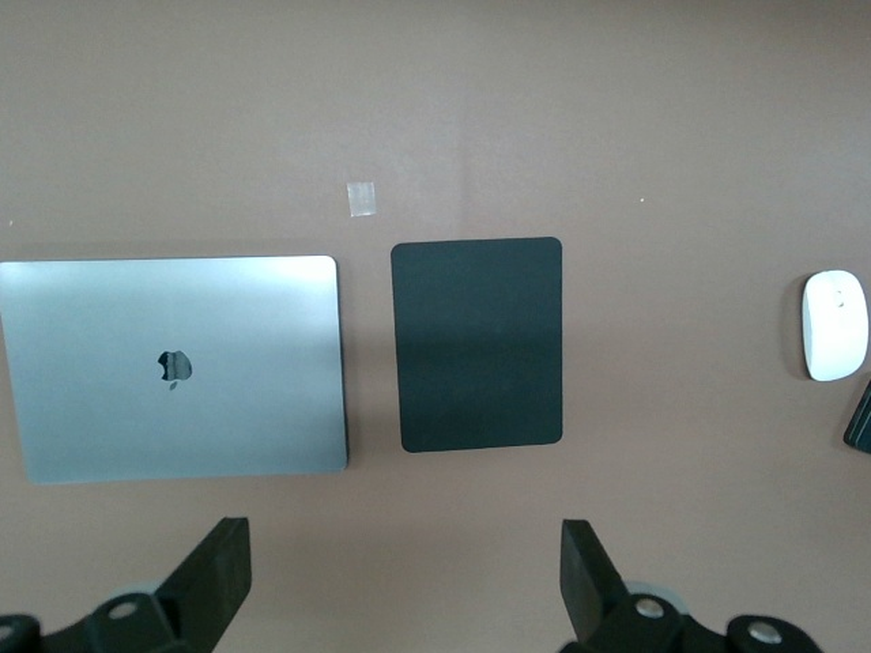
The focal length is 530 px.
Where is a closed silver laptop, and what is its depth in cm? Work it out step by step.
Location: (178, 367)
Edge pixels: (9, 373), (341, 360)
Apparent span = sqrt((341 - 9)^2 + (373 - 360)^2) = 332 px
Physical span: about 30.6 cm
Distance = focal length * physical span / apparent span = 530 * 30.6 / 332 = 48.8 cm
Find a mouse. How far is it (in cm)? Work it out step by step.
Location: (836, 323)
Edge pixels: (834, 270), (834, 380)
Apparent span = 380 - 270 = 110 px
Physical span: about 11.4 cm
Distance = focal length * physical span / apparent span = 530 * 11.4 / 110 = 54.9 cm
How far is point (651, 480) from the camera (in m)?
0.553
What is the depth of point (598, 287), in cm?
51.4
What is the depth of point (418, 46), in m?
0.466
